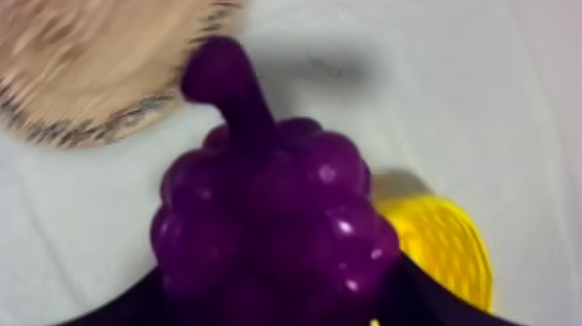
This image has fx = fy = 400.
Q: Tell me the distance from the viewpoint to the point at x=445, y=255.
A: About 32.1 centimetres
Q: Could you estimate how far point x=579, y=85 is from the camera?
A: About 38.4 centimetres
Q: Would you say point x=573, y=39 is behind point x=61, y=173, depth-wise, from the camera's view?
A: Yes
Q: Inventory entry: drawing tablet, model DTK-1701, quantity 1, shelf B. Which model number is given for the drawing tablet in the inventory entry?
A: DTK-1701
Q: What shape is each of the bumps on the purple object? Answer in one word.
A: Round
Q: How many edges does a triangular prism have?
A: Nine edges
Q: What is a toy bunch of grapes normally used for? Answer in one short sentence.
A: It is normally used for pretend play or as decoration.
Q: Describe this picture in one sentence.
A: A shiny purple toy bunch of grapes is held up close to the camera above a pale surface, with a yellow object and a blurry tan item behind it.
